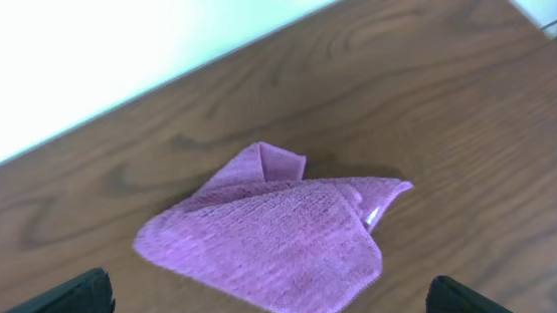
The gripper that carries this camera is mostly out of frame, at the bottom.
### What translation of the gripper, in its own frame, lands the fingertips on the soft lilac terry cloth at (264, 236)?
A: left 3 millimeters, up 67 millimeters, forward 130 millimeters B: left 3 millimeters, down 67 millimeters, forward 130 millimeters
B: left 3 millimeters, down 67 millimeters, forward 130 millimeters

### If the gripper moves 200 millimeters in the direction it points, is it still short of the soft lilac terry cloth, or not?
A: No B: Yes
A: No

